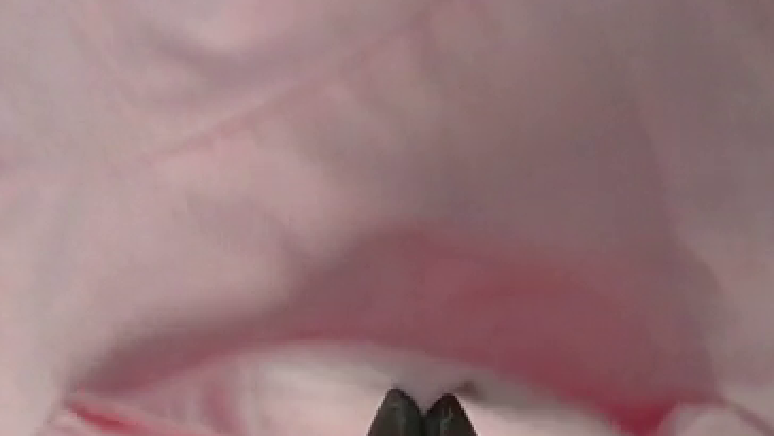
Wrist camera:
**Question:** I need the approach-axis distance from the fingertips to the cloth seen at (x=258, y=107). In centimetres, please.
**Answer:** Close to 8.0 centimetres.

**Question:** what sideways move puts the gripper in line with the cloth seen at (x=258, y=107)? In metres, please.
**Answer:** Maybe 0.039 metres left.

